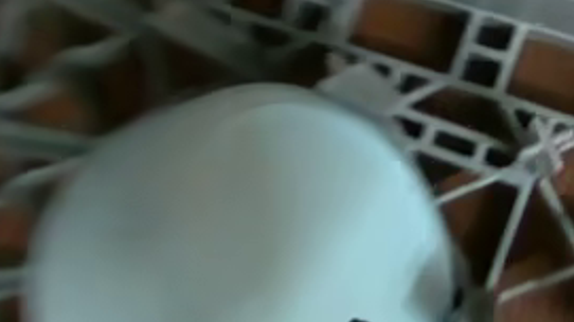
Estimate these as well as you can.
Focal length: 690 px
Measure how far the small light-blue bowl at [238, 231] and the surface at [234, 3] are from each other. Report lengths in inches. Leave out the unit.
4.8
The surface at [547, 159] or the surface at [43, 291], farther from camera?
surface at [547, 159]
depth check: the small light-blue bowl at [238, 231] vs the surface at [517, 265], which is farther
surface at [517, 265]
please estimate depth for the surface at [206, 253]
Report lengths in inches. Leave out the unit.
7.2
